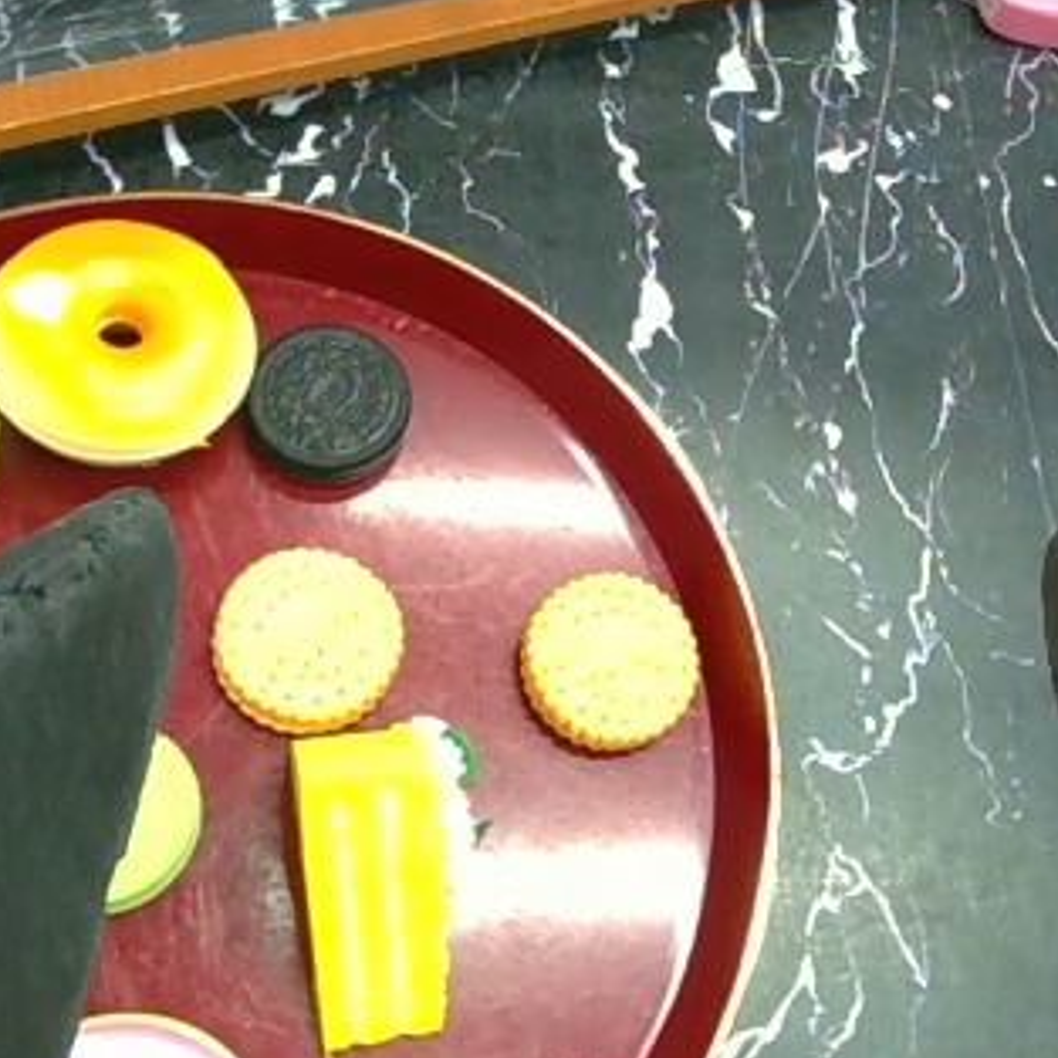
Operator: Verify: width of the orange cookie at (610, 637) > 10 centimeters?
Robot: no
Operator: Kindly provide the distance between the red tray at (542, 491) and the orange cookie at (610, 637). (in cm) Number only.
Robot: 5.0
